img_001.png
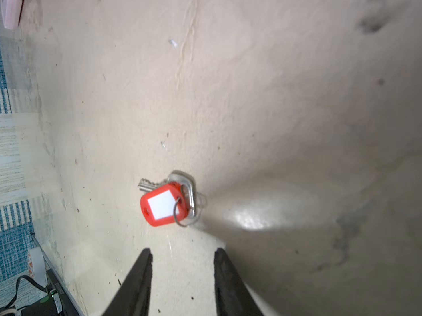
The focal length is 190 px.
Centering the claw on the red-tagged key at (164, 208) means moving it 0.010 m to the left and 0.004 m up.
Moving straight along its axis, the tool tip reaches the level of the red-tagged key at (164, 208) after 0.029 m.
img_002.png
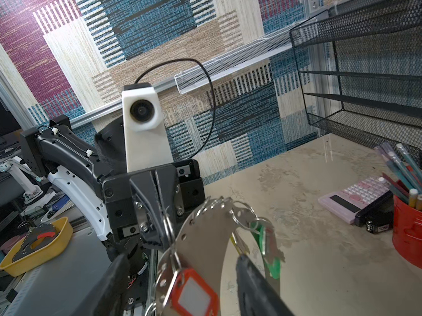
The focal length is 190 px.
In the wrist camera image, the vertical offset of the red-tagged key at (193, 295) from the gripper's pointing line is 0.010 m down.
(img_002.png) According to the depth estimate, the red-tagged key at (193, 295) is 0.090 m from the camera.
